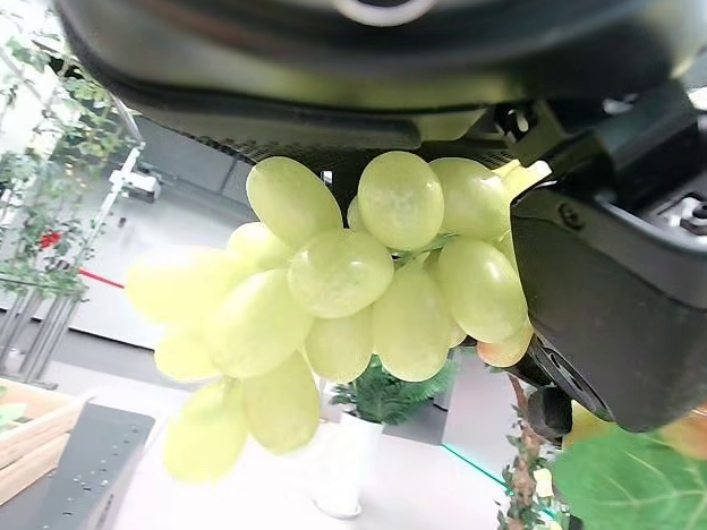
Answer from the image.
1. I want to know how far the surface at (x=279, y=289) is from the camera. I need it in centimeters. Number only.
8.9
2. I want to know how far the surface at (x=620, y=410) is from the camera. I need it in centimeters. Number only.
6.9
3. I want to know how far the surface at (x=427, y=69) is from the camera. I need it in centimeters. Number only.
4.8
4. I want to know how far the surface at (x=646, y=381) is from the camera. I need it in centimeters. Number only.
6.0
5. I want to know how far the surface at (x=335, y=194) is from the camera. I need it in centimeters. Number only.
11.2
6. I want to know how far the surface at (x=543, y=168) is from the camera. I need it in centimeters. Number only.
7.3
